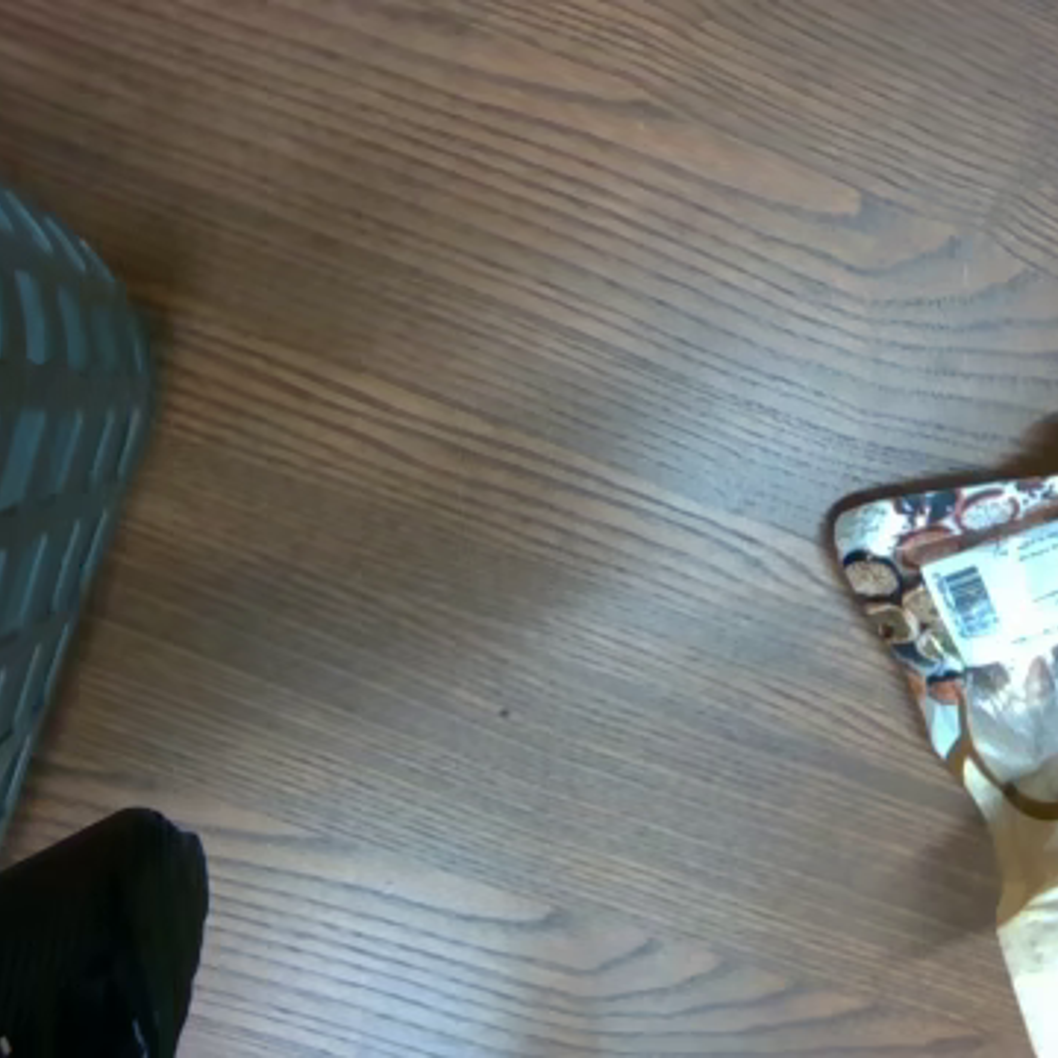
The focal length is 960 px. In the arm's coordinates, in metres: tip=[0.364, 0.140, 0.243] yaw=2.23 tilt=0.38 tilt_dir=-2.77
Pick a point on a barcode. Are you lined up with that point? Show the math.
Barcode: pixel (968, 598)
Spot straight below the gripper: (567, 558)
Gap right in the image ≈ 0.133 m
Gap up in the image ≈ -0.009 m
Image right, in the arm's axes = (cos(yaw), sin(yaw)) = (cos(2.23), sin(2.23)) = (-0.612, 0.790)
Image up, in the arm's axes = (-sin(yaw), cos(yaw)) = (-0.790, -0.612)
Move = gap right * image right + gap up * image up = 0.133 * (-0.612, 0.790) + (-0.009) * (-0.790, -0.612) = (-0.074, 0.111) m
Target = tip + move = (0.364, 0.140) + (-0.074, 0.111) = (0.290, 0.251) m
Distance to move = sqrt((-0.074)^2 + 0.111^2) = 0.133 m
Lined up (within 0.02 m)? 0.133 >= 0.02, so no
